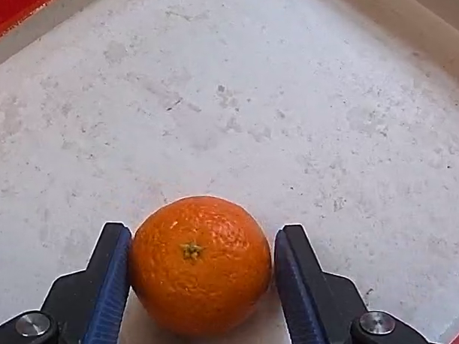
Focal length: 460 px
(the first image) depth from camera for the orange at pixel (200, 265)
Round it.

10 centimeters

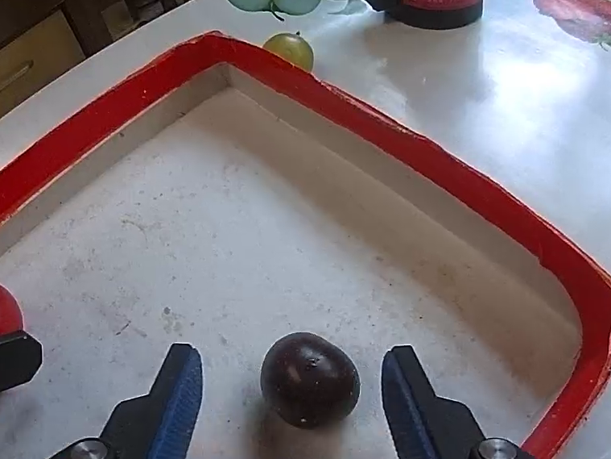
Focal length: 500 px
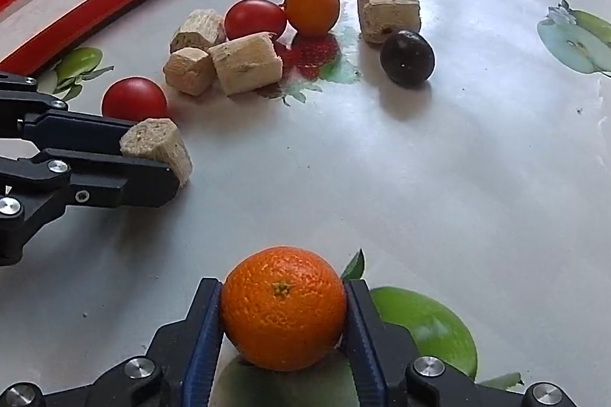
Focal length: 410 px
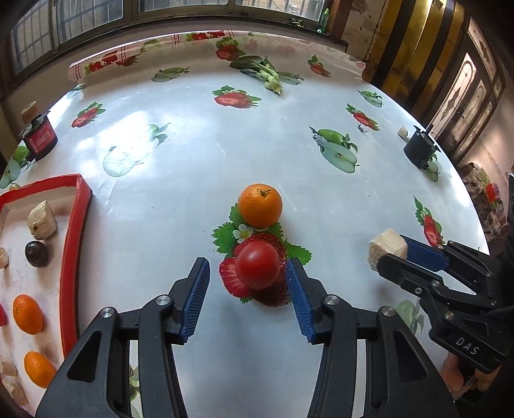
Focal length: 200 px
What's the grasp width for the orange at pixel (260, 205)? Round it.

4 centimeters

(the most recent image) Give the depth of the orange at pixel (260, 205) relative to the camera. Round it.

15 centimeters

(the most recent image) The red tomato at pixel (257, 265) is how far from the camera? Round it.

12 centimeters

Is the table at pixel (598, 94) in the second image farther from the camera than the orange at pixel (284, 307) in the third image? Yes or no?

yes

